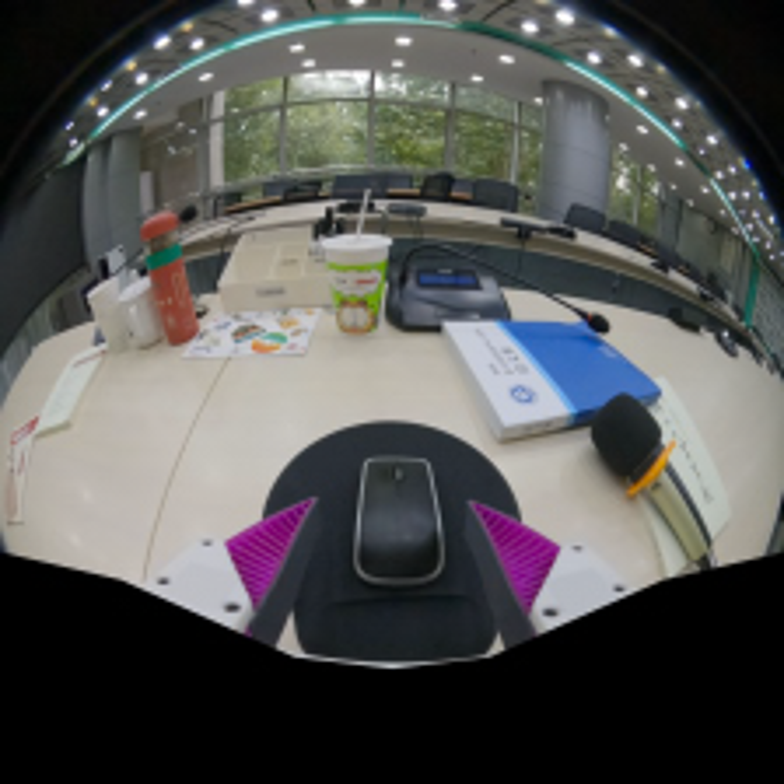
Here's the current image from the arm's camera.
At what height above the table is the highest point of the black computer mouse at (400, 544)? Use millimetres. 28
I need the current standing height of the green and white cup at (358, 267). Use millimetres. 135
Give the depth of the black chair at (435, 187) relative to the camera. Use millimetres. 2294
